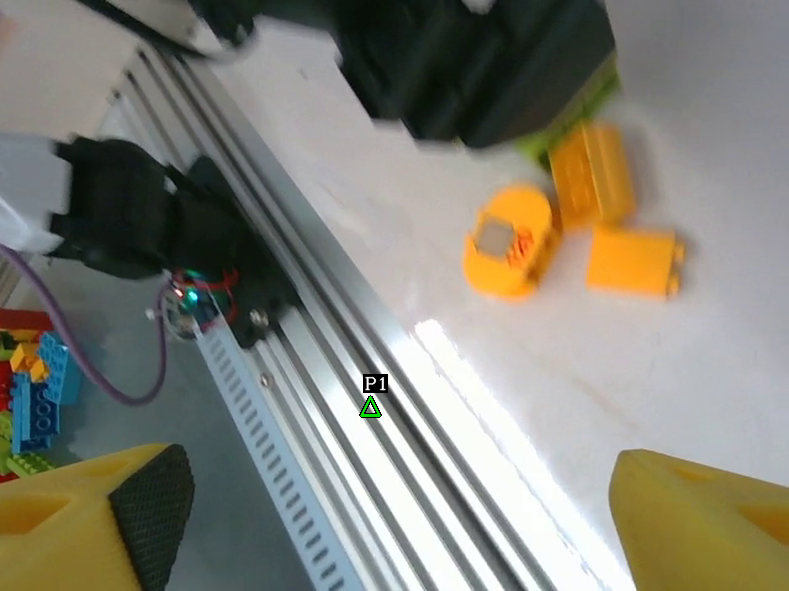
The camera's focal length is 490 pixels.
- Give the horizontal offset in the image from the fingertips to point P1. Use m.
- Should be 0.019 meters to the left.
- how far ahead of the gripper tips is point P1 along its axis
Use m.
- 0.200 meters along the approach axis.
